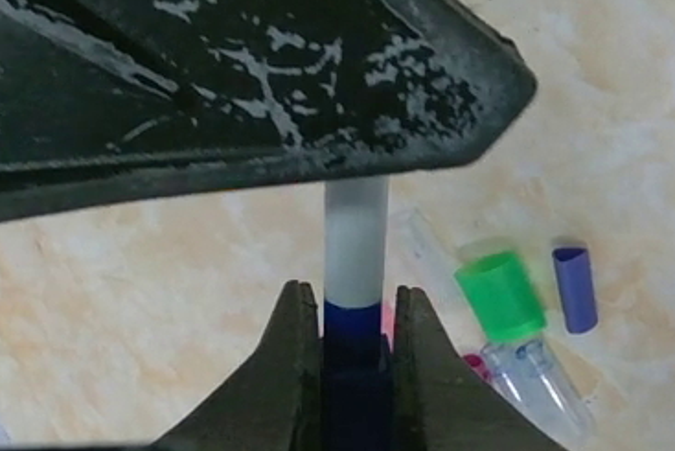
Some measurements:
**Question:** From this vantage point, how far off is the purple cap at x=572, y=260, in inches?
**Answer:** 11.0

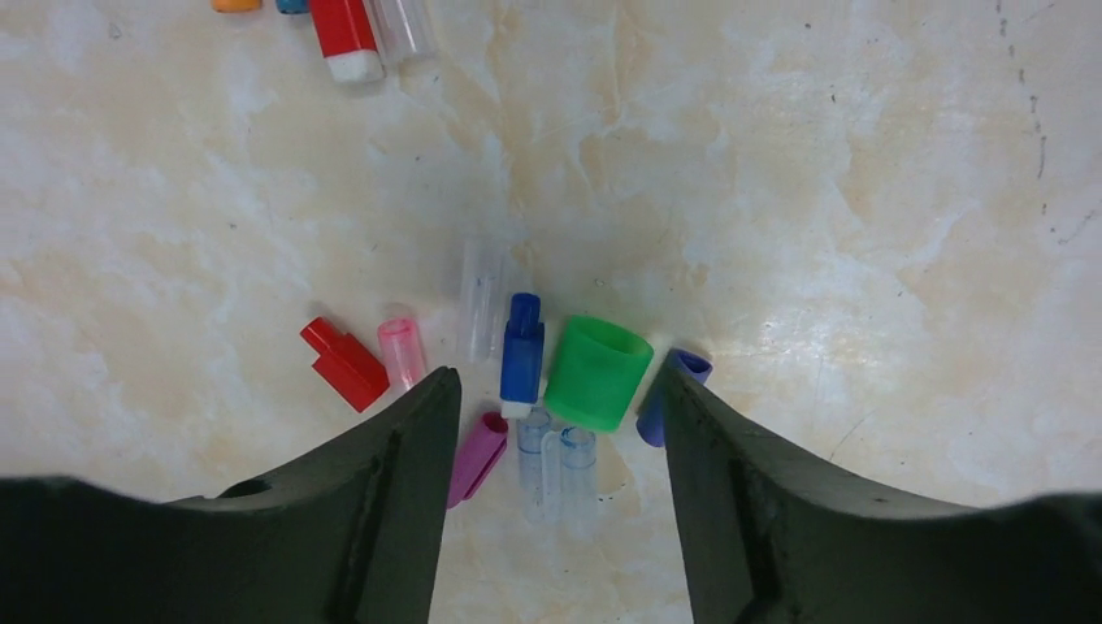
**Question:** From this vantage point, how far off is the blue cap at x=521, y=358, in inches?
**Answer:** 6.7

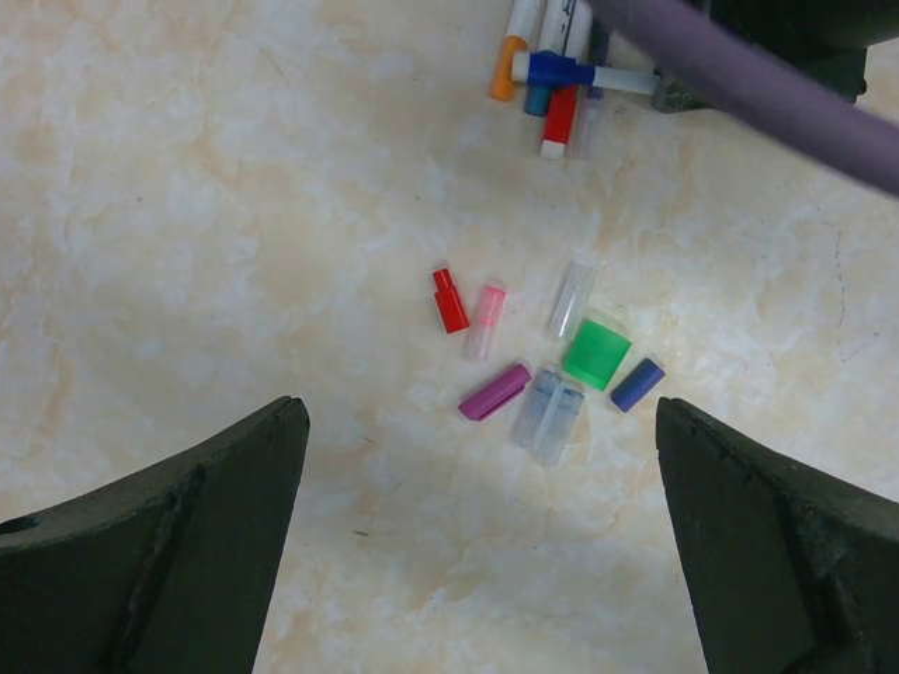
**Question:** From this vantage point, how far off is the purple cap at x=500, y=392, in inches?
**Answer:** 12.8

